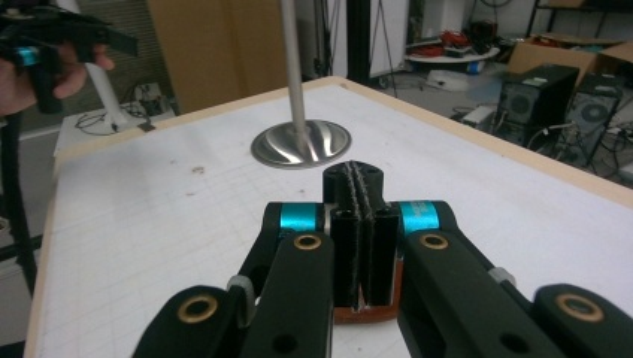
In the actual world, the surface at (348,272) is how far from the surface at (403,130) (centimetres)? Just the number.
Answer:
44.2
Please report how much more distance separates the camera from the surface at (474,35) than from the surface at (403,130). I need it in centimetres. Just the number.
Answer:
236.4
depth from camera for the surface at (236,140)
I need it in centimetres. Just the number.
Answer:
50.3
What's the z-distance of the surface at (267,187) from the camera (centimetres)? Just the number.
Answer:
39.3
